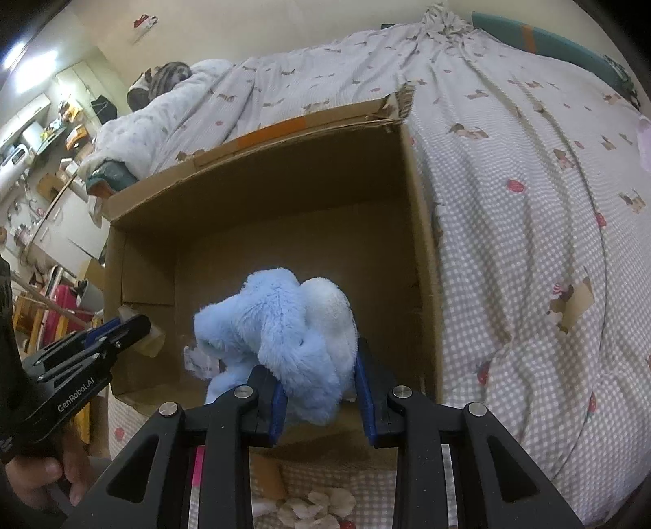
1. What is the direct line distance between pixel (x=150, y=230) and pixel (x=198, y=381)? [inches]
7.0 inches.
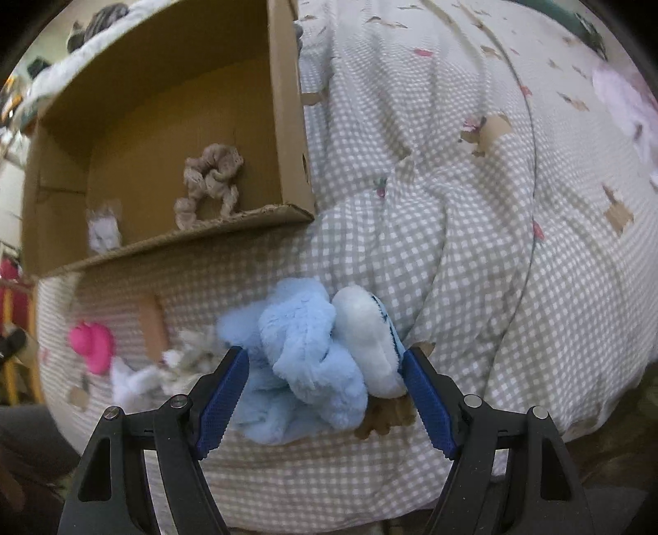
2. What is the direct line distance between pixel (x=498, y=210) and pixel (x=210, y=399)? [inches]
7.2 inches.
